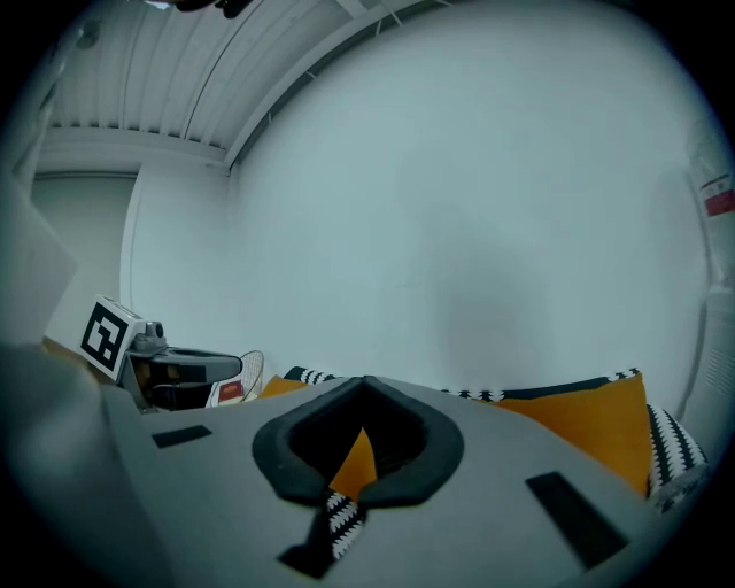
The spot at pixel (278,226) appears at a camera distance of 994 mm.
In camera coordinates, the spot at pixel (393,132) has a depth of 559 mm.
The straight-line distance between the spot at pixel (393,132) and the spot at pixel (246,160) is 1739 mm.
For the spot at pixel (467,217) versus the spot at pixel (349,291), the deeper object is the spot at pixel (349,291).
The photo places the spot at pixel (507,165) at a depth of 370 mm.
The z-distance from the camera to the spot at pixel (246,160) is 1361 mm.
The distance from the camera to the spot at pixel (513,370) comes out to 399 mm.
